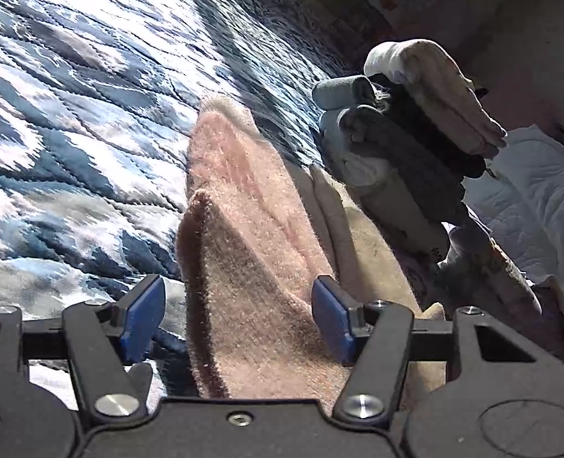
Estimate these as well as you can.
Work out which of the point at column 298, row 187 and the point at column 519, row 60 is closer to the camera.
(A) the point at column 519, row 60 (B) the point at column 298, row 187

B

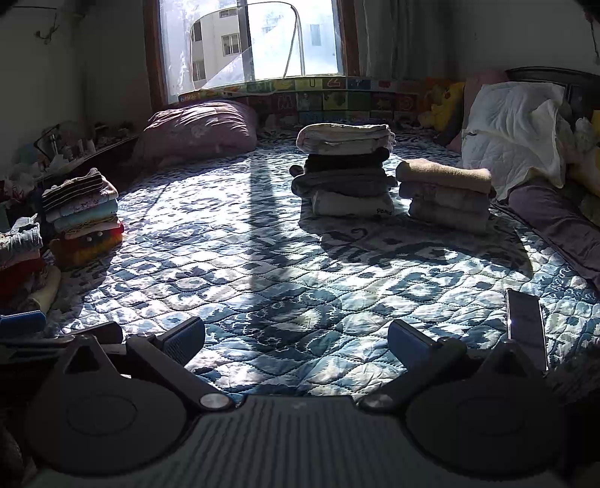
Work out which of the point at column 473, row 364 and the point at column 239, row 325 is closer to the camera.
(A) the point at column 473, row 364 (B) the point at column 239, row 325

A

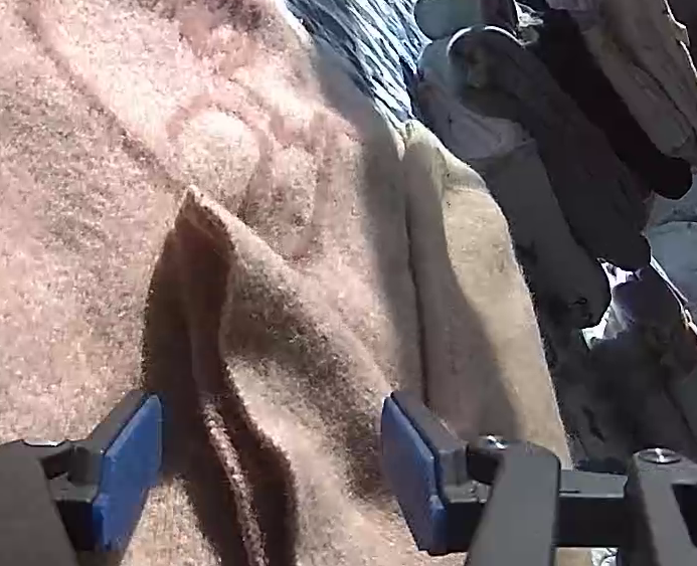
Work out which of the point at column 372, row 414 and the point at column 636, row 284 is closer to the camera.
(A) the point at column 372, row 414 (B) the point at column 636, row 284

A

